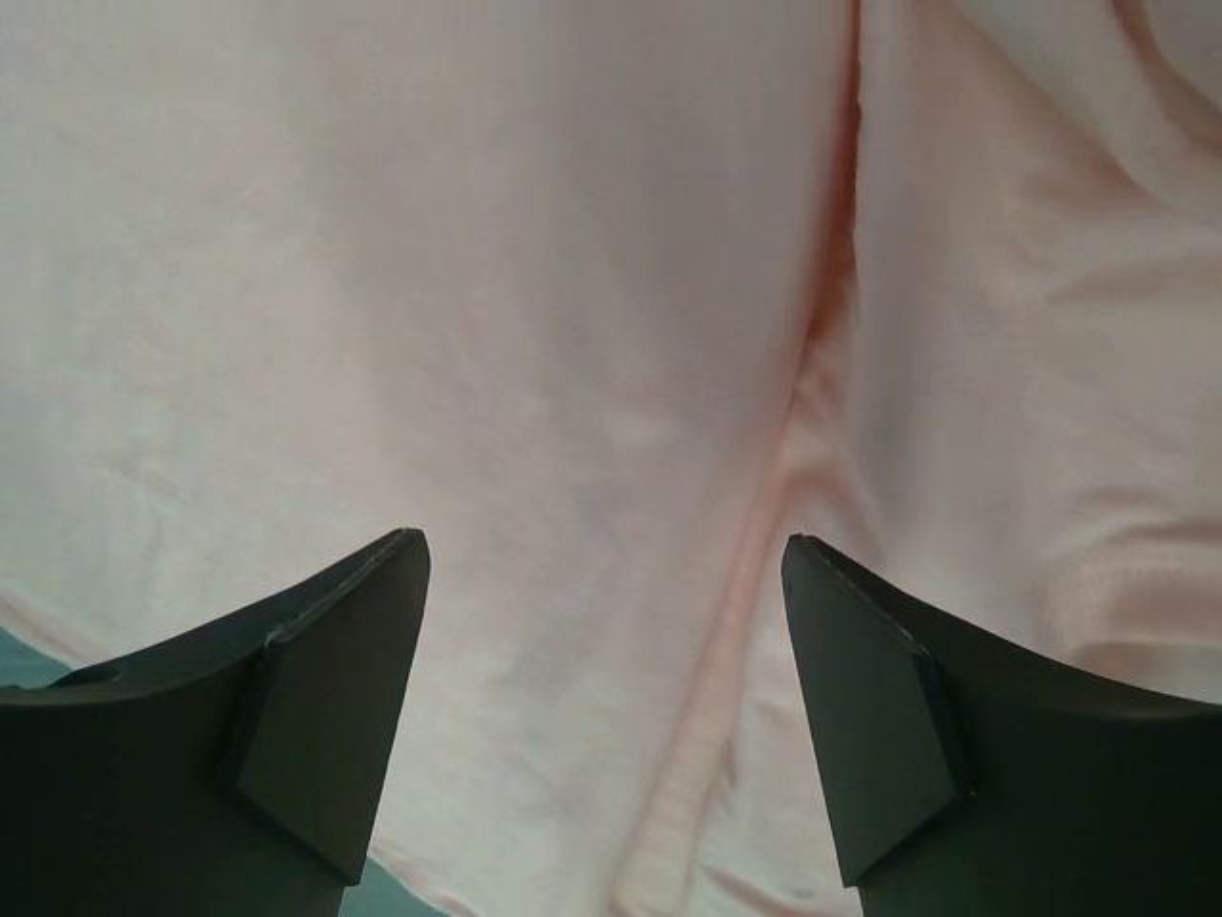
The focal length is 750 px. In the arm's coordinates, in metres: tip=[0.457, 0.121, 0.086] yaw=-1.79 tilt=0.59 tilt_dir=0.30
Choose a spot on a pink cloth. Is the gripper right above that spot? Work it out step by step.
Pink cloth: at (604, 295)
Going straight down, the gripper lands at: (675, 445)
Error right in the image: about -0.020 m
Error up in the image: about 0.040 m
Image right, in the arm's axes = (cos(yaw), sin(yaw)) = (cos(-1.79), sin(-1.79)) = (-0.217, -0.976)
Image up, in the arm's axes = (-sin(yaw), cos(yaw)) = (0.976, -0.217)
Move = error right * image right + error up * image up = -0.020 * (-0.217, -0.976) + 0.040 * (0.976, -0.217) = (0.043, 0.011) m
Target = tip + move = (0.457, 0.121) + (0.043, 0.011) = (0.500, 0.132) m
Distance to move = sqrt(0.043^2 + 0.011^2) = 0.044 m
Lined up (within 0.02 m)? 0.044 >= 0.02, so no
